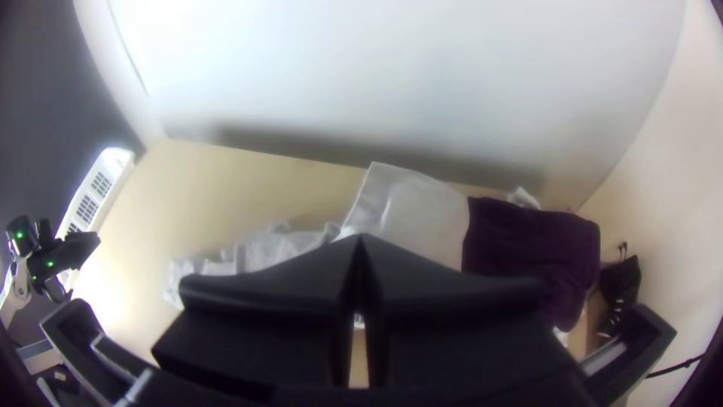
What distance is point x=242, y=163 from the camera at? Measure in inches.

Roughly 22 in

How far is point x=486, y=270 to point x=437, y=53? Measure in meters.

Roughly 0.42 m

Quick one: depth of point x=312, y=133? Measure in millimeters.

Roughly 776 mm

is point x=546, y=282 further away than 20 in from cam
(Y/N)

N

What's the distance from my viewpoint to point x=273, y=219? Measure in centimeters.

Roughly 47 cm

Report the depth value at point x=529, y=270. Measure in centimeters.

Roughly 29 cm

